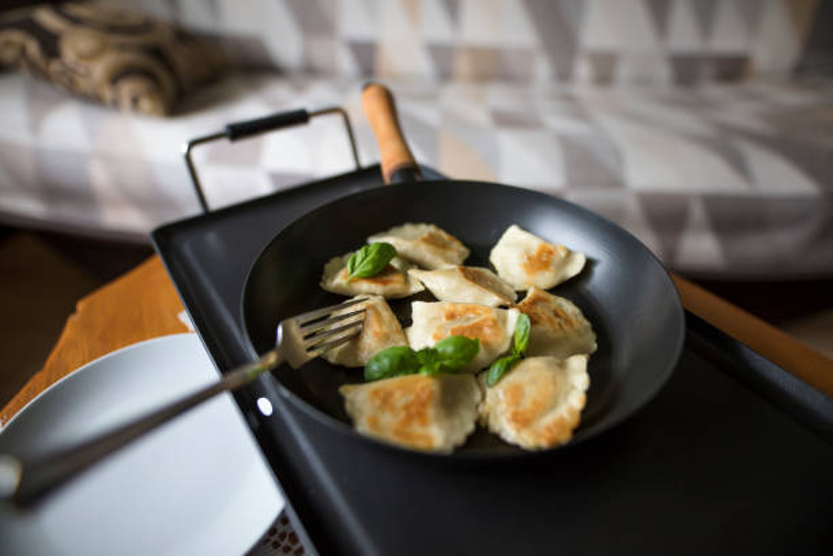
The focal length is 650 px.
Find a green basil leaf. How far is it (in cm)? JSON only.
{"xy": [391, 364], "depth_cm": 38.5}
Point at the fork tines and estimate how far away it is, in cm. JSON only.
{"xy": [325, 329], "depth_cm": 40.8}
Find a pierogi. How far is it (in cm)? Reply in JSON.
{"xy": [415, 409], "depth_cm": 36.4}
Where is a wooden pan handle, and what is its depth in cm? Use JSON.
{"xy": [388, 135], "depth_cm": 55.7}
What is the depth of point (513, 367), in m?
0.400
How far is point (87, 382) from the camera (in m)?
0.436
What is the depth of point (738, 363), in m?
0.403
